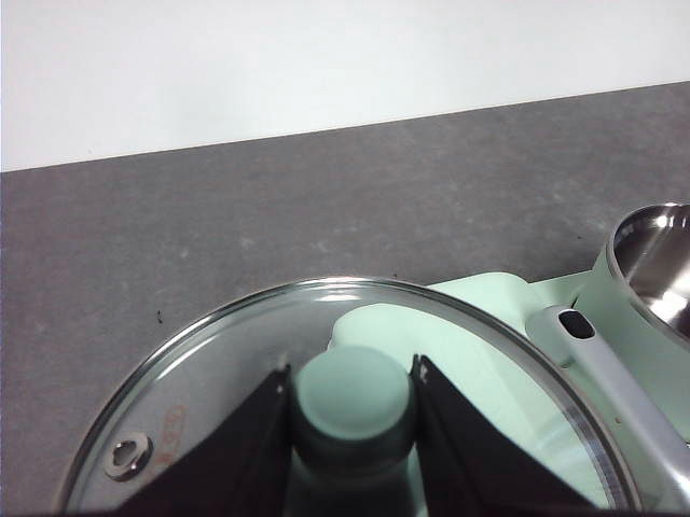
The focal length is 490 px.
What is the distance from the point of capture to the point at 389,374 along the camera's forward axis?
0.363 ft

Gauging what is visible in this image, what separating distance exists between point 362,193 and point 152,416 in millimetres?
473

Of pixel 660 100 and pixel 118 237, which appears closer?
pixel 118 237

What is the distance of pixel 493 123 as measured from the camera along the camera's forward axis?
0.725m

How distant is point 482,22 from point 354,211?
323mm

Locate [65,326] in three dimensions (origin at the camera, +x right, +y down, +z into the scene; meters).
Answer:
(-0.262, 0.062, 0.448)

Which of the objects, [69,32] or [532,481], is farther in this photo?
[69,32]

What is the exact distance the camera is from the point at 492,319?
18.0 centimetres

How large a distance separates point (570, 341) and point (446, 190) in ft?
1.089

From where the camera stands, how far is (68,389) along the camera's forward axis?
1.326 feet

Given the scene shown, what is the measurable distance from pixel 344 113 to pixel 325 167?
104 millimetres

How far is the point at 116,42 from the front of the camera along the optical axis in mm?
548

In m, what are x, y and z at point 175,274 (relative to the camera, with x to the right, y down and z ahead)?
(-0.181, 0.015, 0.498)

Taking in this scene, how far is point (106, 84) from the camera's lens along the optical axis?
1.888ft

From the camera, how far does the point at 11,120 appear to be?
572mm

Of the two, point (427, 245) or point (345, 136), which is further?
point (345, 136)

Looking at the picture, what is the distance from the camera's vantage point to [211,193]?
0.593 meters

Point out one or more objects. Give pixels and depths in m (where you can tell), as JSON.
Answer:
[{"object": "glass lid", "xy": [217, 367]}, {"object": "small steamer", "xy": [652, 260], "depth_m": 0.404}]
